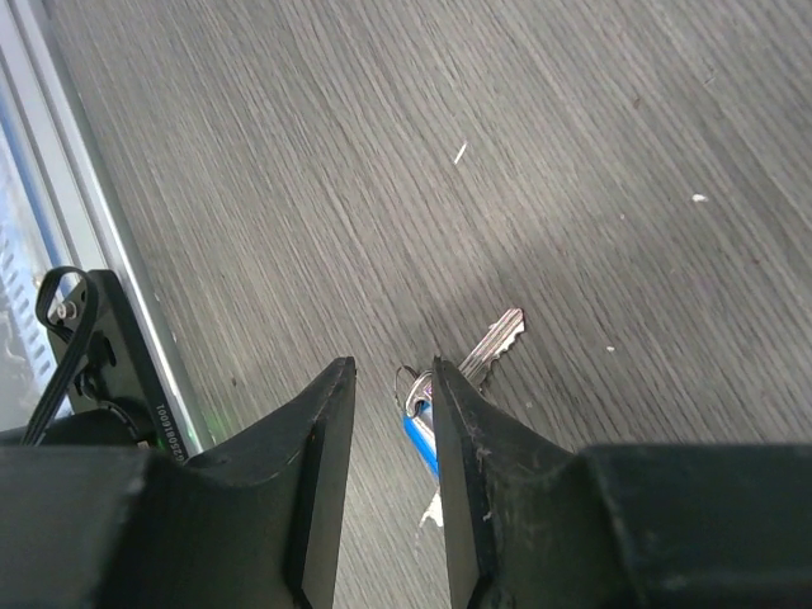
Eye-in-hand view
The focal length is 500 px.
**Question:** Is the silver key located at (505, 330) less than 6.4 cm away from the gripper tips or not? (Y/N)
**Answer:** Y

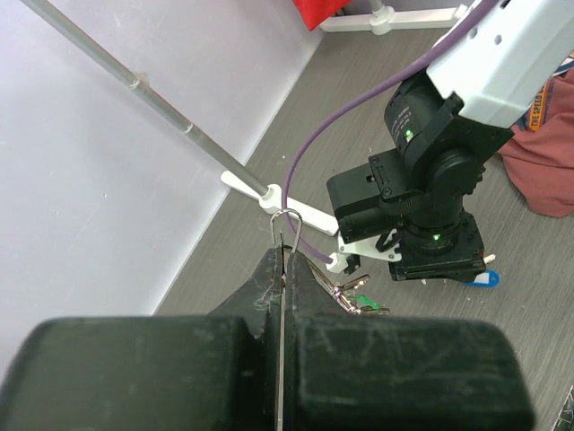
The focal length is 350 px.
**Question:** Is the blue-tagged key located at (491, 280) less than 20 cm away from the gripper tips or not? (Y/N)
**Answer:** N

